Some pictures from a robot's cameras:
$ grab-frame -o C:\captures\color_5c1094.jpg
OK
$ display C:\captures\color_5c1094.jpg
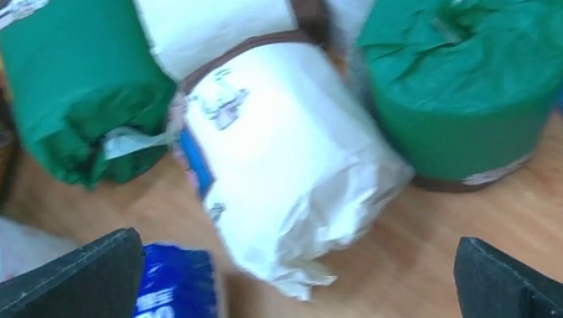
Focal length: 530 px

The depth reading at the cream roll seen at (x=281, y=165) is 29 cm.
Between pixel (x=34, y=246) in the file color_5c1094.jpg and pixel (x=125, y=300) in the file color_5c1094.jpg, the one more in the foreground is pixel (x=125, y=300) in the file color_5c1094.jpg.
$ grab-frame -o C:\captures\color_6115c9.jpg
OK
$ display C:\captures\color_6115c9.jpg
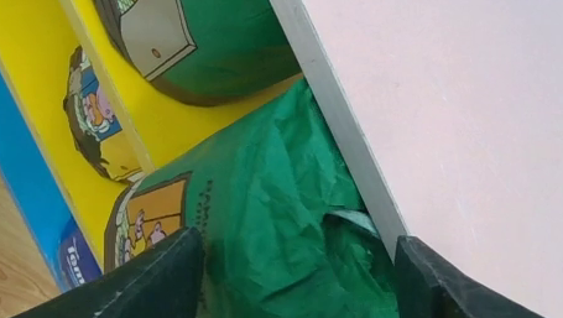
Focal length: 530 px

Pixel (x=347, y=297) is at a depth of 15 cm.
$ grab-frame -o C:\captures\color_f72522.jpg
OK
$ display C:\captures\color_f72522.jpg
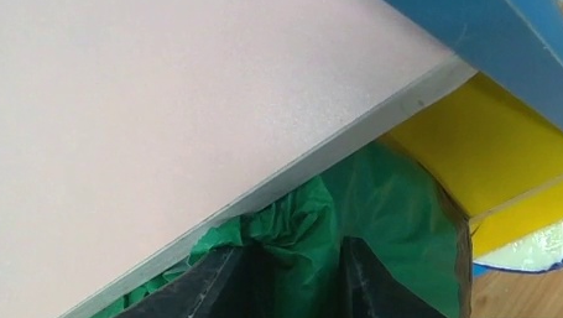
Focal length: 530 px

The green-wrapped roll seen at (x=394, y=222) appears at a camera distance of 16 cm.
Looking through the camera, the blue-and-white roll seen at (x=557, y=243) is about 32 cm away.
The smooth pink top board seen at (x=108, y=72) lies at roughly 16 cm from the camera.
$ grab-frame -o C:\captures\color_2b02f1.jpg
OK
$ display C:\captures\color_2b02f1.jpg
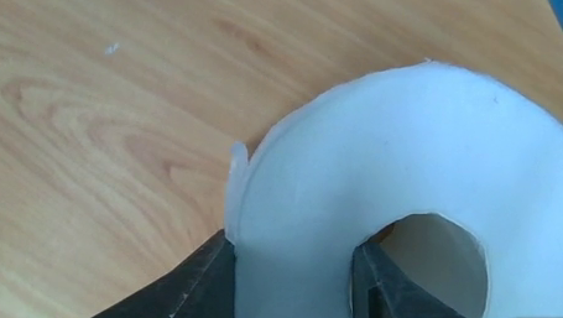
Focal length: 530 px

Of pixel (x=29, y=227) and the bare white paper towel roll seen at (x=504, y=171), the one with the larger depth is pixel (x=29, y=227).
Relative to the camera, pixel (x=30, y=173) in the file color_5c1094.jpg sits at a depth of 45 cm.
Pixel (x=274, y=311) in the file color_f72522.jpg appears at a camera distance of 13 cm.
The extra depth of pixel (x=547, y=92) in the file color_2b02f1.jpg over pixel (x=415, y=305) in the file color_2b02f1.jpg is 16 cm.
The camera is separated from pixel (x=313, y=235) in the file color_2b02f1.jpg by 13 cm.
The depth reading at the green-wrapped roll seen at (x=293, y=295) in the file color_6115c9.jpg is 14 cm.
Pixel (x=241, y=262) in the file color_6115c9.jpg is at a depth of 14 cm.
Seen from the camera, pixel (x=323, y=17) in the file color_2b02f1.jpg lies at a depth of 24 cm.
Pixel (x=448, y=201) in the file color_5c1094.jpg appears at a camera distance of 37 cm.
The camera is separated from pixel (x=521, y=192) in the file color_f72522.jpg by 20 cm.
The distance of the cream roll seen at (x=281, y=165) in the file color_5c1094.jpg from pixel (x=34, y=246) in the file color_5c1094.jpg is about 17 cm.
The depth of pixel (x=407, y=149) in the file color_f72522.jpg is 23 cm.
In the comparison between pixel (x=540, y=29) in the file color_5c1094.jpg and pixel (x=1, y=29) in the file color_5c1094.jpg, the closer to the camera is pixel (x=540, y=29) in the file color_5c1094.jpg.
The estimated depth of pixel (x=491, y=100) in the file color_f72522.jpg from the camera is 21 cm.
